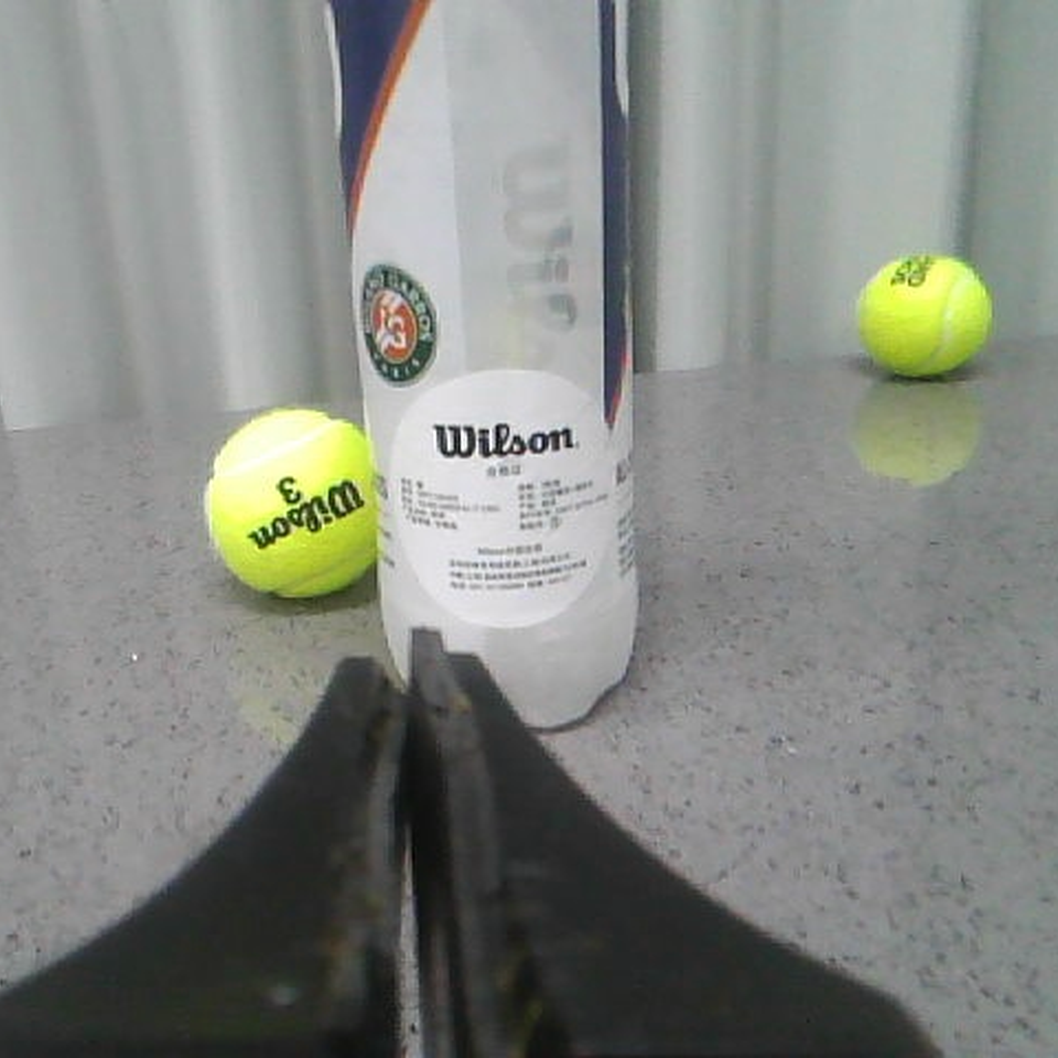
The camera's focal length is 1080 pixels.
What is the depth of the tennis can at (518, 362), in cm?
28.0
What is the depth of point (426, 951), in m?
0.112
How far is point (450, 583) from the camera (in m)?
0.284
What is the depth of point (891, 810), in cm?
25.8
